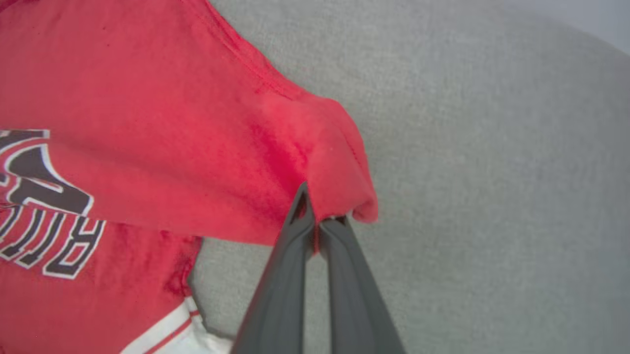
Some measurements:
So how far away from us is the surface at column 487, row 53 in this picture? Answer: about 20.4 centimeters
In three-dimensional space, how far apart are the surface at column 540, row 26 and the surface at column 433, row 244? Answer: about 24.0 centimeters
Need depth of the surface at column 78, row 236 from the camera. Answer: about 16.7 centimeters
Find the distance between the surface at column 78, row 236 and the surface at column 487, row 53. Answer: about 36.1 centimeters
